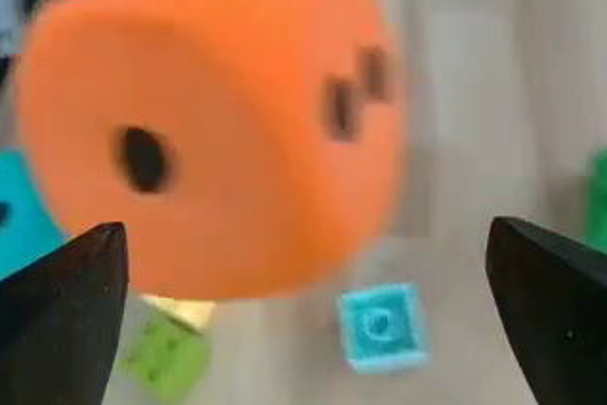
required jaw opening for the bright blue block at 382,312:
0.035 m
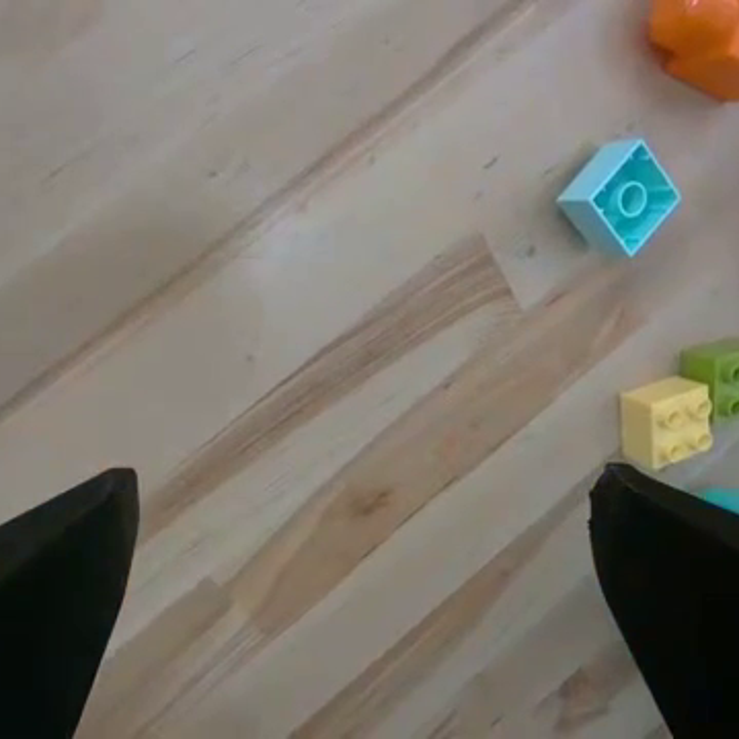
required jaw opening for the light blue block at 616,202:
0.037 m
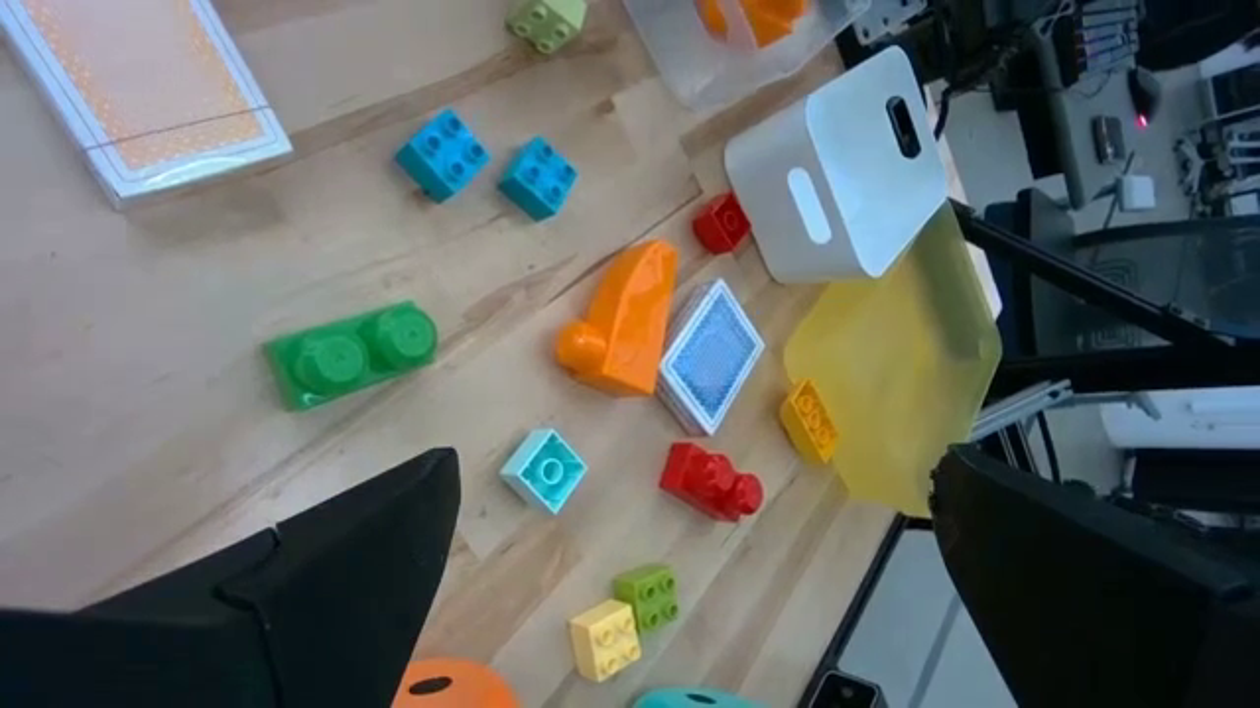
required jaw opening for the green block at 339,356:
0.029 m
